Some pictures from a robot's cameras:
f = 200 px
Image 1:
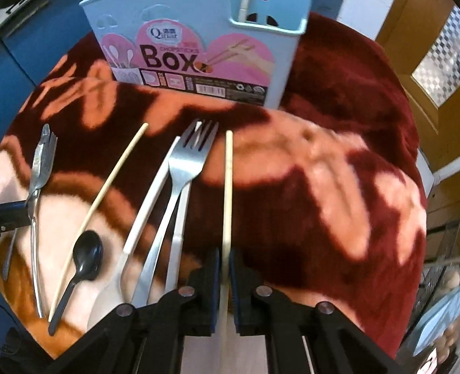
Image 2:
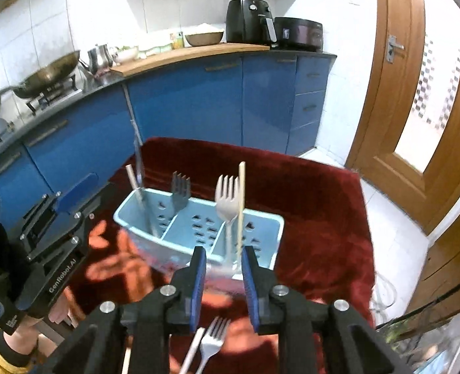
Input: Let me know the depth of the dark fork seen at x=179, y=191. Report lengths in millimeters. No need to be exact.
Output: 227 millimeters.
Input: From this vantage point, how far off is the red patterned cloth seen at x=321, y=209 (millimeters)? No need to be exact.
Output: 346 millimeters.
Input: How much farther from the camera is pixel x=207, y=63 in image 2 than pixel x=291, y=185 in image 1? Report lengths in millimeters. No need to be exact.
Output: 501 millimeters.
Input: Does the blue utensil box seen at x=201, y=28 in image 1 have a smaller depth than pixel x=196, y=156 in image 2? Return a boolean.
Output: True
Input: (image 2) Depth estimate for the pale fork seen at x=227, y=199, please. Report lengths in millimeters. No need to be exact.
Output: 214 millimeters.
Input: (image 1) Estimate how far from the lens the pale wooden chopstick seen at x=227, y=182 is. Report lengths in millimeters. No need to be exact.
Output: 134 millimeters.
